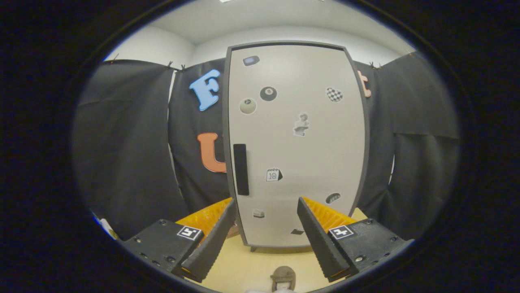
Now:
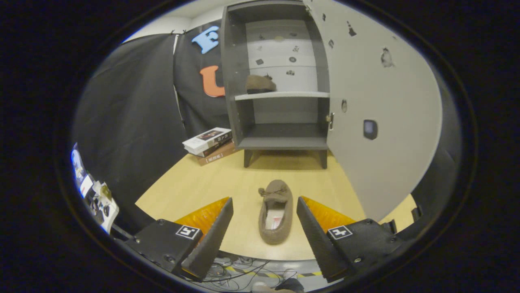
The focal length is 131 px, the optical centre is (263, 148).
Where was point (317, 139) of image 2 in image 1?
hidden
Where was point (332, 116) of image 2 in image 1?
hidden
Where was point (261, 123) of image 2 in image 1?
hidden
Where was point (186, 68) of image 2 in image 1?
[181, 128]
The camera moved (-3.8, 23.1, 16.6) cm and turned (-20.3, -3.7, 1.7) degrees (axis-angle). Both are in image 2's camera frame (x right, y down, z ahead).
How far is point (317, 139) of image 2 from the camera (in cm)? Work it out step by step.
Same point in image 1: hidden, so can't triangulate
Estimated depth ~ 50.6 cm
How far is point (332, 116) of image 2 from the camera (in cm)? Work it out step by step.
Same point in image 1: hidden, so can't triangulate
Estimated depth ~ 37.5 cm
